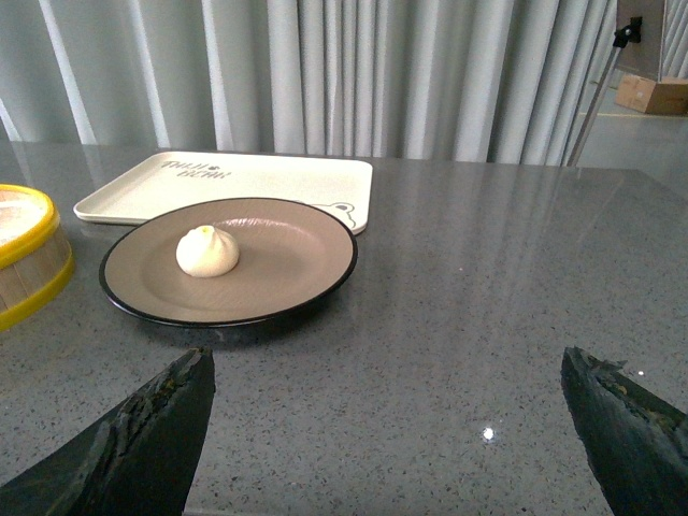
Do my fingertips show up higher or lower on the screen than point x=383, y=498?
In the picture, the fingertips appear higher than point x=383, y=498.
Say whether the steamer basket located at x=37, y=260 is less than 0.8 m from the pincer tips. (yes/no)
yes
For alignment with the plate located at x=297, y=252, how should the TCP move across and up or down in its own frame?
In the gripper's own frame, pointing the fingers straight at the plate located at x=297, y=252 calls for a shift of 0.056 m left and 0.135 m down.
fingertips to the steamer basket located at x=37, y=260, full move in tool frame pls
Move 0.278 m left, 0.114 m down and 0.246 m forward.
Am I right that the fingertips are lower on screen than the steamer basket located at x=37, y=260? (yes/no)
Yes.
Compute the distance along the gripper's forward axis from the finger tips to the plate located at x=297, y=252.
Around 0.300 m to go.
